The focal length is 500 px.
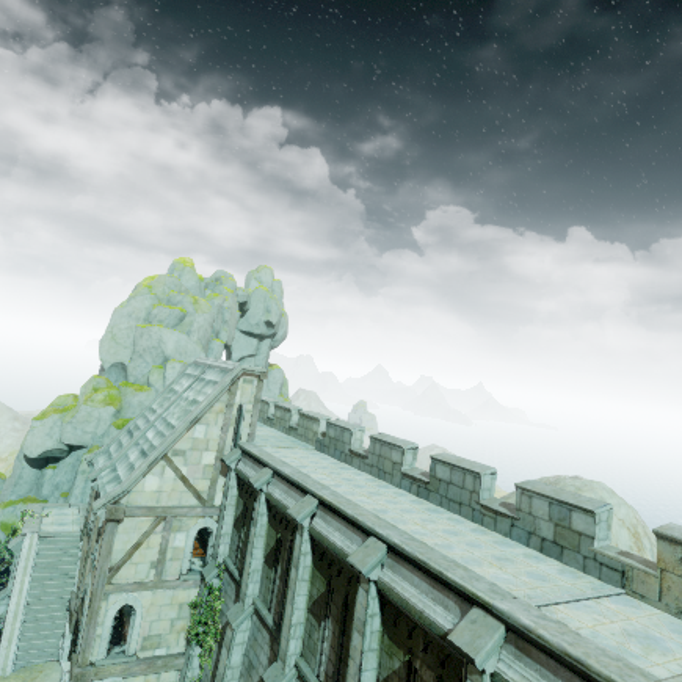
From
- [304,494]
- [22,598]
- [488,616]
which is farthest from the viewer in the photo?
[22,598]

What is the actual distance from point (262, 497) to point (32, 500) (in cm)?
2351

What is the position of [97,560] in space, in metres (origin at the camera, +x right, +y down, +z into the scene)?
(-9.37, 8.41, 20.54)

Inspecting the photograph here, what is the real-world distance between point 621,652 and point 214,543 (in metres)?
17.5

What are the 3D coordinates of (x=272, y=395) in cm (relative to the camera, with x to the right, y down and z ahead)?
(-823, 653, 6100)

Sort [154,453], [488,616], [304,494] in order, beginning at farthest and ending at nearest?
[154,453] → [304,494] → [488,616]

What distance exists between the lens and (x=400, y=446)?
60.7ft

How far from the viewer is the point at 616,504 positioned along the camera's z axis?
42.8m

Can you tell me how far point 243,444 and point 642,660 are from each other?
53.5 feet

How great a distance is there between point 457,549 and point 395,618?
2.02 meters

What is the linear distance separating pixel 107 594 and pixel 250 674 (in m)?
6.74

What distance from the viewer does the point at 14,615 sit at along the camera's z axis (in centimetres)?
2388

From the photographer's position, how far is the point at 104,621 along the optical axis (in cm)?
2061

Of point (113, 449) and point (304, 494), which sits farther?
point (113, 449)

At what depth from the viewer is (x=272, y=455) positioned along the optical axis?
2046 cm

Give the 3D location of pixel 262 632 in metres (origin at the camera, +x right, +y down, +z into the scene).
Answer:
(-2.58, 9.52, 17.79)

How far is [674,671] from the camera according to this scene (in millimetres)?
8218

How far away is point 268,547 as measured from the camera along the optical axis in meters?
18.6

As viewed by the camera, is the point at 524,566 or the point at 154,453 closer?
the point at 524,566

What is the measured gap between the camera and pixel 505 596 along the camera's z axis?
971 cm

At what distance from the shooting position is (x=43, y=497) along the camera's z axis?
34263 millimetres

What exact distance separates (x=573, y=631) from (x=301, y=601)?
29.0 ft

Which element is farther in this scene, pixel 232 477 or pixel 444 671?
pixel 232 477
